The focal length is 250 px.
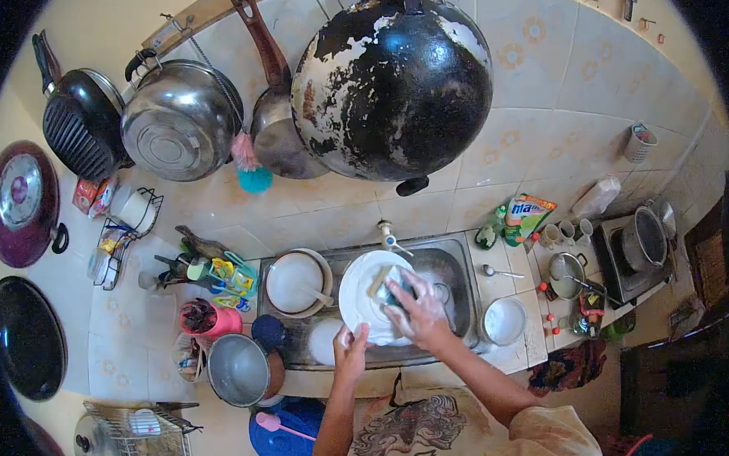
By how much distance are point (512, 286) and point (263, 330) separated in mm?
789

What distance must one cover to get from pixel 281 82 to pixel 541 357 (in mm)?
947

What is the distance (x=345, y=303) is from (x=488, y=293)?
49.1cm

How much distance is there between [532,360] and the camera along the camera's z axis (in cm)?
57.0

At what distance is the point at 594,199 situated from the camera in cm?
64.3

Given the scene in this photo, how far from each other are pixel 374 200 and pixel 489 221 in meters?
0.383

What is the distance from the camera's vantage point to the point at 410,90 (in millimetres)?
223

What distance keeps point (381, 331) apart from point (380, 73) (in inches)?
17.54

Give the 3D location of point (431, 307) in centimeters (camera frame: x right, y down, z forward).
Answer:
(12.9, 15.2, 45.4)

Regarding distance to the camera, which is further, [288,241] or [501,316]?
[288,241]

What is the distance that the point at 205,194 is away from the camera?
0.543m

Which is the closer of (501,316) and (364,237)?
(501,316)

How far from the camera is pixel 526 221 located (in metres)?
0.678

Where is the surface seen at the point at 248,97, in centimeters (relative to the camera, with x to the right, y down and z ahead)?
(-18.3, -20.7, 32.7)

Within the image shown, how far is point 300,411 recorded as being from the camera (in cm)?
87.4

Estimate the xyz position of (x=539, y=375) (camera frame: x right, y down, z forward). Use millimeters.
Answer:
(1127, 941, 1102)

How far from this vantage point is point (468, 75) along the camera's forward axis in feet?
0.741

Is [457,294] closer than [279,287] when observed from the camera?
No

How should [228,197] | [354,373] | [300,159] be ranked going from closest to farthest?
1. [300,159]
2. [354,373]
3. [228,197]

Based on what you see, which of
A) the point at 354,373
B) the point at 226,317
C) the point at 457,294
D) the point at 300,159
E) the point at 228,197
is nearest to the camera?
the point at 300,159

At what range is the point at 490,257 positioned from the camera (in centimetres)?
75.2

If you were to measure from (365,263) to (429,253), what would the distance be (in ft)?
1.410

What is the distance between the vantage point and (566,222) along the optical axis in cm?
79.6
